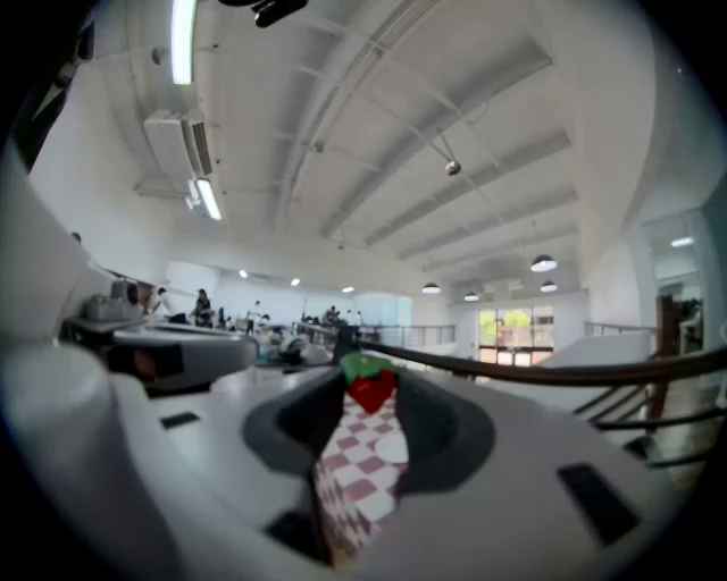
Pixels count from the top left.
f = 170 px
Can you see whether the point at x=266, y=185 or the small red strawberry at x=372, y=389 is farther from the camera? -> The point at x=266, y=185 sits farther back.
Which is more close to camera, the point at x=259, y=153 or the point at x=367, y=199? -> I'd say the point at x=259, y=153.
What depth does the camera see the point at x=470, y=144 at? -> Roughly 1.95 m from the viewpoint.
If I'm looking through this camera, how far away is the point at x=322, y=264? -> Somewhere near 4.84 m.
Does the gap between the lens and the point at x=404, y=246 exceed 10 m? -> nope
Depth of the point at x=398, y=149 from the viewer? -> Its depth is about 2.24 m.
